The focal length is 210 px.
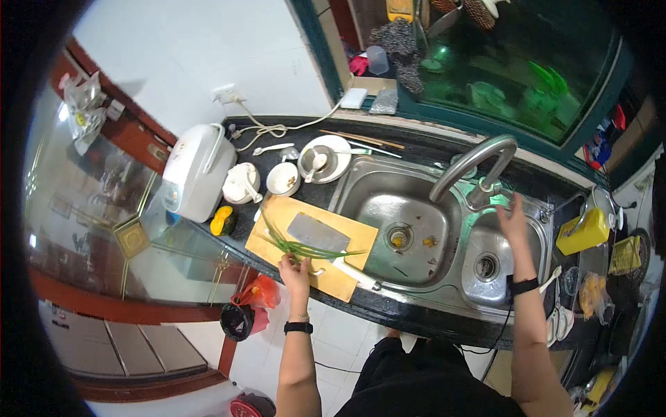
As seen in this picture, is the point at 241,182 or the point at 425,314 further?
the point at 241,182

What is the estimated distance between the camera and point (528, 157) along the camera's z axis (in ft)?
1.512

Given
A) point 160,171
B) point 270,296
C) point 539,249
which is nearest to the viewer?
point 539,249

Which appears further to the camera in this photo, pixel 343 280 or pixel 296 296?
pixel 343 280

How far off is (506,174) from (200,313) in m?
1.870

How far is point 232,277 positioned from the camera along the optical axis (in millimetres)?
1160

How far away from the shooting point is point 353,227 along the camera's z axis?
57.1 centimetres

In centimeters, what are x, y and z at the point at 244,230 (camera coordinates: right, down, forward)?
(-33.7, 7.9, 65.2)

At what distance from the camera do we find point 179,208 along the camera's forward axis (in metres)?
0.548

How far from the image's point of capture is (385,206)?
761mm

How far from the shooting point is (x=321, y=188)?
0.652 meters

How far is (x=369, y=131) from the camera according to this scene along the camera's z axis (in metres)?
0.643

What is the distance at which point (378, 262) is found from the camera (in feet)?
2.335

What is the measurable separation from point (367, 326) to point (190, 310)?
1.264 meters

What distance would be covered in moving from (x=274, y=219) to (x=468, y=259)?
0.656m

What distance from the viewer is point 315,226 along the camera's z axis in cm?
59.1

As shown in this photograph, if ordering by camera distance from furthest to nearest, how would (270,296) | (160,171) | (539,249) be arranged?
(270,296) → (160,171) → (539,249)

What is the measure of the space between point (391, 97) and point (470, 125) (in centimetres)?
24.5

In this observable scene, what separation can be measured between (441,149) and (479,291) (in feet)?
1.611

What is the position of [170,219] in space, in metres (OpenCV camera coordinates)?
(-0.948, 0.067, 0.862)

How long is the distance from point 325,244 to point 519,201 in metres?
0.502

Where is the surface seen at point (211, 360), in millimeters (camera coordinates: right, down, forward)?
(-1099, 1254, 1130)

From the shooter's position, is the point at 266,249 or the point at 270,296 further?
the point at 270,296
